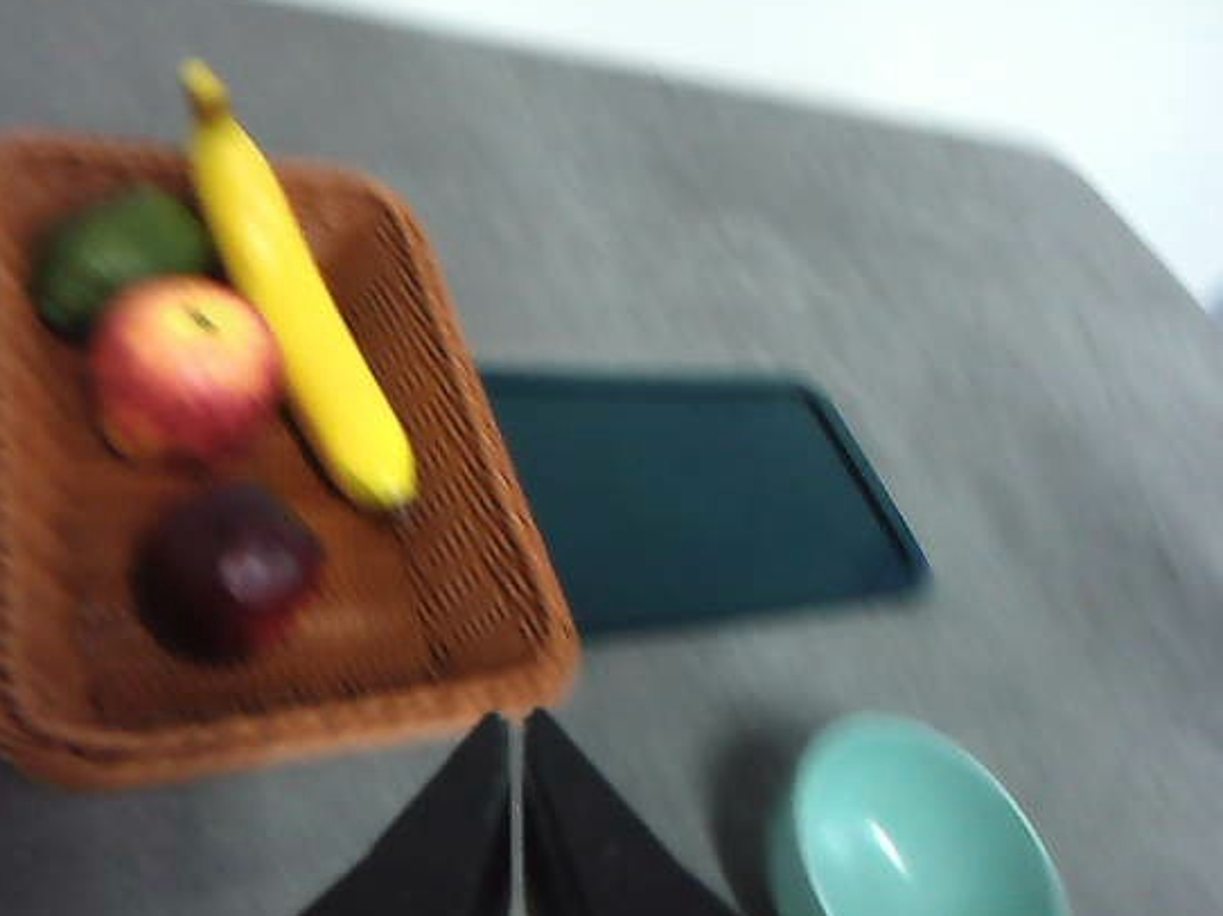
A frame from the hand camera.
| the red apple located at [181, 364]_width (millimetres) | 68 |
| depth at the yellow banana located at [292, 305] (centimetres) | 43.7 |
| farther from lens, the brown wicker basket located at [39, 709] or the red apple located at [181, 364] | red apple |
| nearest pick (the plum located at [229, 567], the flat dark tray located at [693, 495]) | plum |
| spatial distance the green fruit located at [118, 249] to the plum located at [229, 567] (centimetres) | 15.7 |
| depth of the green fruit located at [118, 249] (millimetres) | 412 |
